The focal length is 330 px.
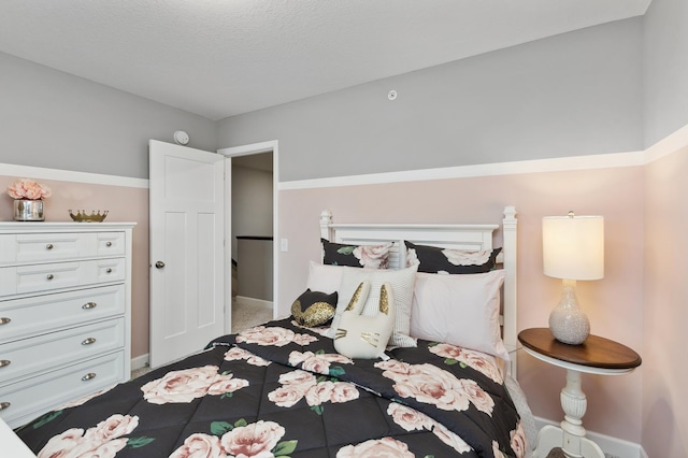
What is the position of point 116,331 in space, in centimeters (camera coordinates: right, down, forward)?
(-171, 77, 245)

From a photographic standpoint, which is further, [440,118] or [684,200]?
[440,118]

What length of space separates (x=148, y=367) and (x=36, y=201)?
1.66m

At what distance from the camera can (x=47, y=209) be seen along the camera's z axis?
7.93 feet

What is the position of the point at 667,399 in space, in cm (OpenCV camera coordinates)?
(156, 83, 158)

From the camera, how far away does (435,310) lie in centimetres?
180

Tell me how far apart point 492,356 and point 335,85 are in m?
2.30

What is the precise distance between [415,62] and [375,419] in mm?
2275

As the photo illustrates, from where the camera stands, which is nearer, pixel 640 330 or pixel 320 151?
pixel 640 330

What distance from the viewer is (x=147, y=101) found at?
3031 millimetres

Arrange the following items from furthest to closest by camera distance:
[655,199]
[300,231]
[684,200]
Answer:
[300,231]
[655,199]
[684,200]

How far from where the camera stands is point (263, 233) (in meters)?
6.12

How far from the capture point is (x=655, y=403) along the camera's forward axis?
1.69 meters

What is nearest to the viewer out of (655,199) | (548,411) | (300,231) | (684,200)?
(684,200)

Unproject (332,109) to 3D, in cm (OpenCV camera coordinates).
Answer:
(-10, -105, 285)

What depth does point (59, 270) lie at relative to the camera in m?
2.17

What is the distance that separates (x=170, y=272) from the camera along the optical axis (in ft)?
10.0

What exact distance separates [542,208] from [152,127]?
10.9ft

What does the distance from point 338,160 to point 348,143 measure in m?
0.17

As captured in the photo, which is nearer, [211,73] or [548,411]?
[548,411]

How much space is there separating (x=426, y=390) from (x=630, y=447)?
159 centimetres

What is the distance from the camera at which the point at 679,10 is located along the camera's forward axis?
1428 millimetres

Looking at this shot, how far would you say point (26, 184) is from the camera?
2.15 m
